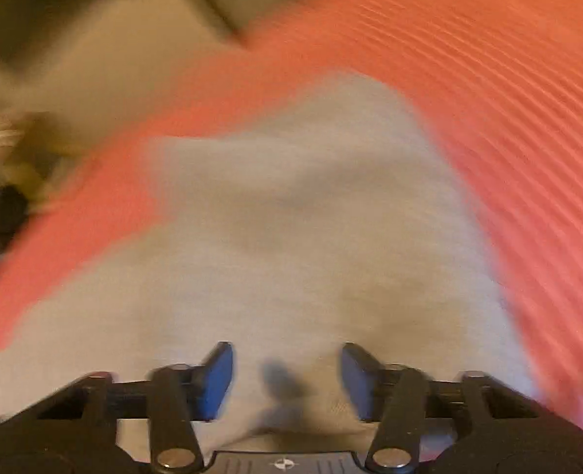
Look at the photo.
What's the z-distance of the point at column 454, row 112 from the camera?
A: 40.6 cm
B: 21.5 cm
B: 21.5 cm
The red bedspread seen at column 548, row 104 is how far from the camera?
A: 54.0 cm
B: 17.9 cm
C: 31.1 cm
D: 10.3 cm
B: 17.9 cm
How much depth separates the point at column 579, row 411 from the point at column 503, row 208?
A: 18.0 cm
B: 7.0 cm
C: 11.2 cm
B: 7.0 cm
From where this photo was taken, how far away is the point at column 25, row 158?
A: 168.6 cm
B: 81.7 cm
A: 168.6 cm
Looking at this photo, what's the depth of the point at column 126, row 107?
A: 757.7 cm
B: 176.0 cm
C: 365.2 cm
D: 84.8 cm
B: 176.0 cm
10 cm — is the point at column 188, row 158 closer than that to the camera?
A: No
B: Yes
A: No
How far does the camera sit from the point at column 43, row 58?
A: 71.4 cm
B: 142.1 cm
B: 142.1 cm
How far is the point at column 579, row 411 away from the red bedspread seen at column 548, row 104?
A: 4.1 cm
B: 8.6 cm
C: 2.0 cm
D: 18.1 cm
D: 18.1 cm
